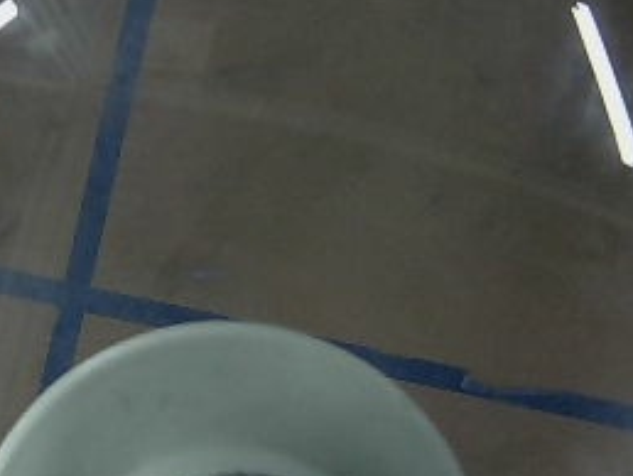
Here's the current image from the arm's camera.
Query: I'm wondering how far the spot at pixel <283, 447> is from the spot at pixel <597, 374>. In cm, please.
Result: 25.7 centimeters
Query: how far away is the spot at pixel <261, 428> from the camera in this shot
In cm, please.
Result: 15.7 centimeters
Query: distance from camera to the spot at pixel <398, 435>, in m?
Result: 0.164 meters
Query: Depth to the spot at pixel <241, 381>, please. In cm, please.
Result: 15.9 centimeters
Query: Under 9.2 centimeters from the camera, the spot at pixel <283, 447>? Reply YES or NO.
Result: NO
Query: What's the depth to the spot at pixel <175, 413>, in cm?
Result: 15.6 centimeters
